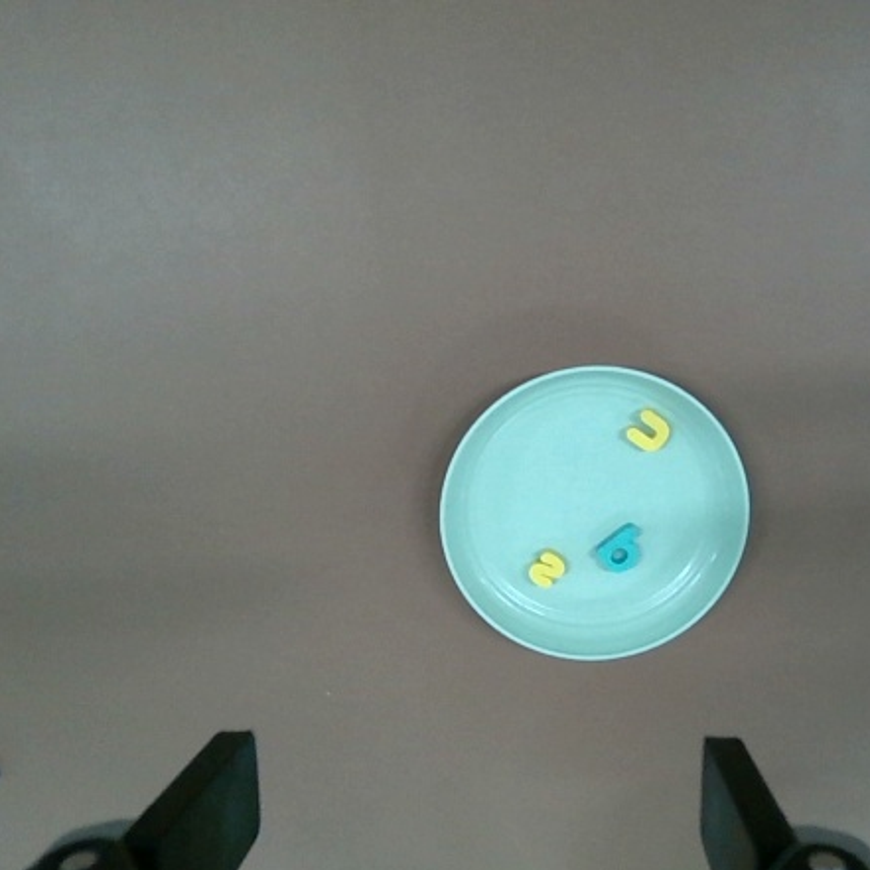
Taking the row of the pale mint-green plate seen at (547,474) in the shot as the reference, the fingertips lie below it.
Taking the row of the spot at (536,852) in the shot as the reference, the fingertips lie above it.
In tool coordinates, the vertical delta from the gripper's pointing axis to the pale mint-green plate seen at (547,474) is 22 millimeters up.
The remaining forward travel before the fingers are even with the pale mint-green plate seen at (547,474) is 343 millimeters.
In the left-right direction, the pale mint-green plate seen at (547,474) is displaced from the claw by 21 millimeters right.
